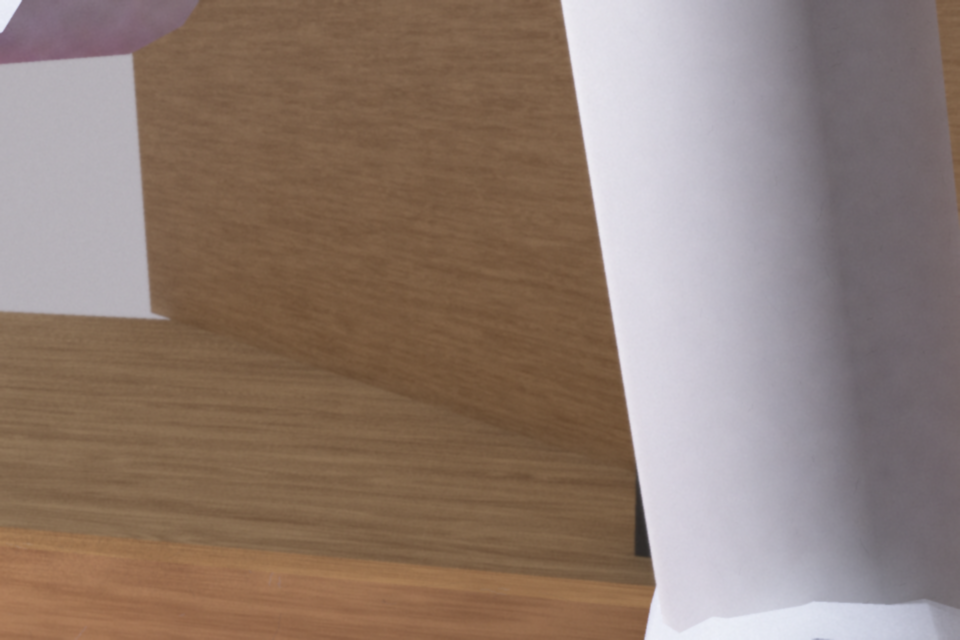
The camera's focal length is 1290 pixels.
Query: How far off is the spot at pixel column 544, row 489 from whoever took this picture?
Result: 320 cm
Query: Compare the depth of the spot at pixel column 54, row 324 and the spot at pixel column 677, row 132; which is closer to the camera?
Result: the spot at pixel column 677, row 132
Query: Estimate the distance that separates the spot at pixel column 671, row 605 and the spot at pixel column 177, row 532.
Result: 279 cm
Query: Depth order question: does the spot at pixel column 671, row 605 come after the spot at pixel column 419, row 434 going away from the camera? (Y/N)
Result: N
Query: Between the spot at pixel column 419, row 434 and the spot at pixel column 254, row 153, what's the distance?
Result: 131 cm
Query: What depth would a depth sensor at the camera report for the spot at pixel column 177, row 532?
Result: 296 cm
